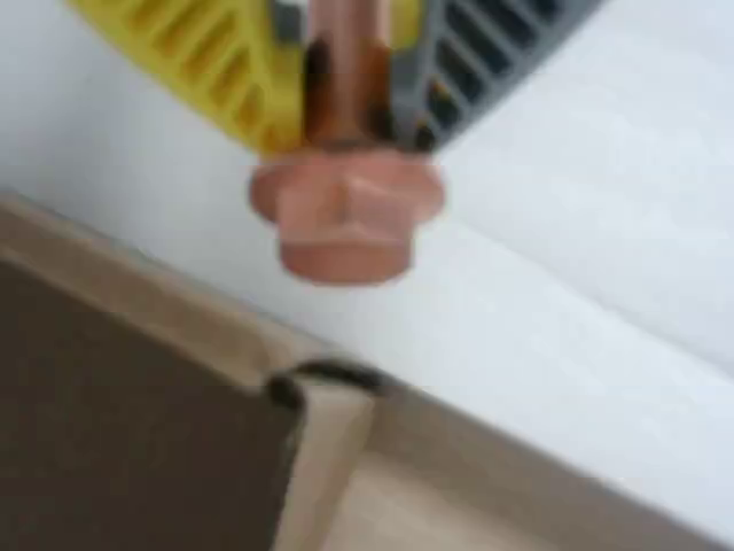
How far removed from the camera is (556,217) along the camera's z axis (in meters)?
0.160

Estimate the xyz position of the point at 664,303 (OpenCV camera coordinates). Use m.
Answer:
(0.097, 0.011, 0.165)

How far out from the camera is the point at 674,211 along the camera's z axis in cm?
16.3

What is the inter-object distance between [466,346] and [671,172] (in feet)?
0.274

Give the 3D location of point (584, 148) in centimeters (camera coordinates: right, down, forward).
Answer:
(7.0, -3.7, 16.0)

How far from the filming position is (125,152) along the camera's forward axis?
5.80 inches

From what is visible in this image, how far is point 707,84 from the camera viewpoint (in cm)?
16.1

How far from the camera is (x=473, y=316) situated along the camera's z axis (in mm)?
160

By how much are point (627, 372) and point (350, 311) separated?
0.090 metres

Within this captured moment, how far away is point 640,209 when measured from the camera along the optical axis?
16.2 centimetres

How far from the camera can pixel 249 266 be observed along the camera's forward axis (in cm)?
15.3

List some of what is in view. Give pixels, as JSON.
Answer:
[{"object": "copper bolt", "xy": [345, 219]}]

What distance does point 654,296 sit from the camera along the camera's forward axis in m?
0.164

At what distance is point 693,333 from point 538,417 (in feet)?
0.185

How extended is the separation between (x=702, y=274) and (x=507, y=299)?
0.208 feet
